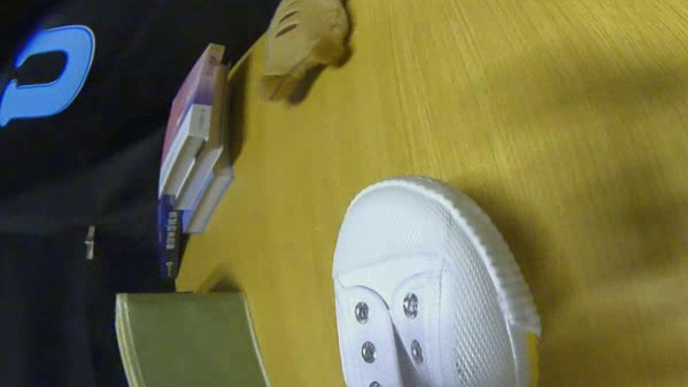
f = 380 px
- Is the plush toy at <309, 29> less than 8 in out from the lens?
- no
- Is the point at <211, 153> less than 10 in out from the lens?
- no
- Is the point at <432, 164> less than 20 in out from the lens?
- yes
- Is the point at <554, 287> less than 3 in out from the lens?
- no
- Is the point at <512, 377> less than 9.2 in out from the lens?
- yes
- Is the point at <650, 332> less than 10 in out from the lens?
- yes
